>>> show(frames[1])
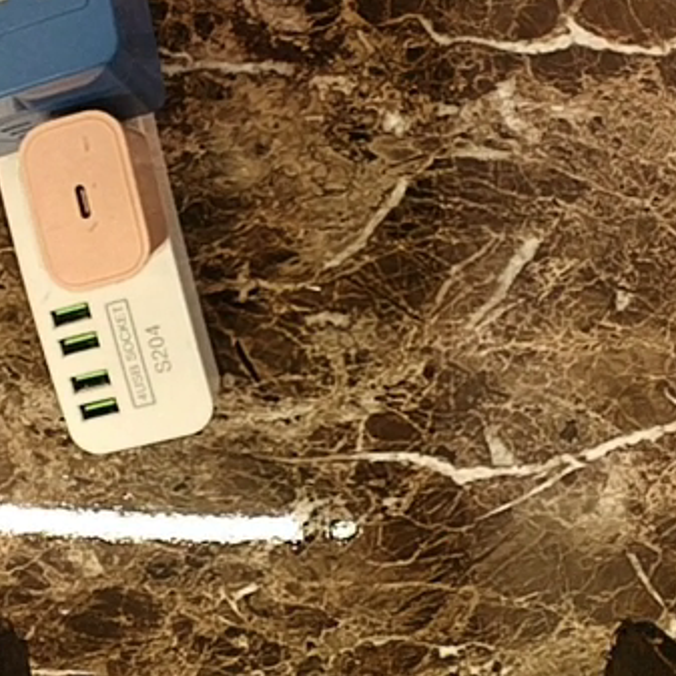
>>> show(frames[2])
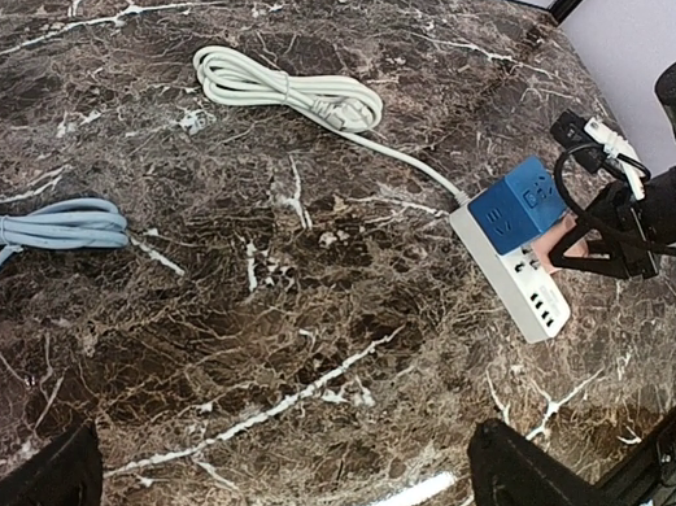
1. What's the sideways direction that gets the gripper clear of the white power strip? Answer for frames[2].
Left
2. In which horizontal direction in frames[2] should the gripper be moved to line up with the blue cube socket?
Right
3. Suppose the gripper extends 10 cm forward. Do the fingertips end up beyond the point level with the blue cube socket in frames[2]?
No
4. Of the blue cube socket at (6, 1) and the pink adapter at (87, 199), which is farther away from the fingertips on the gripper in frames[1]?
The blue cube socket
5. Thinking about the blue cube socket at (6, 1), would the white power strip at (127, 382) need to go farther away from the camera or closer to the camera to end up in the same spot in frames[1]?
Closer
